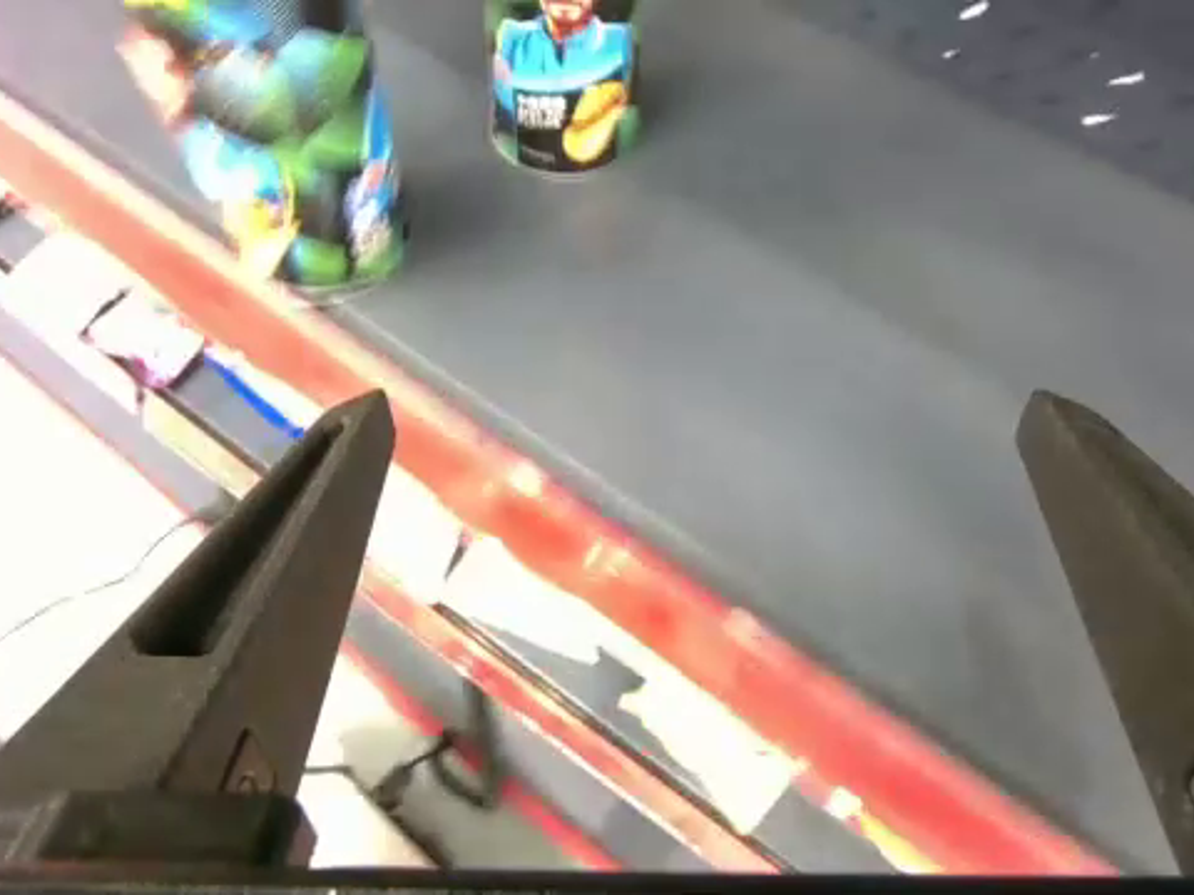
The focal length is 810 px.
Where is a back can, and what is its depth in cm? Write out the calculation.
Pixel: (568, 73)
Endpoints: (490, 89), (632, 85)
Size in the image = √((632 - 490)² + (89 - 85)²) = 142 px
Physical size ≈ 5.9 cm
Depth = focal length × physical size / size in the image = 810 × 5.9 / 142 = 33.7 cm
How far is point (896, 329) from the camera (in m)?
0.336
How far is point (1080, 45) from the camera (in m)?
0.373
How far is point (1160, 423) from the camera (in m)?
0.326
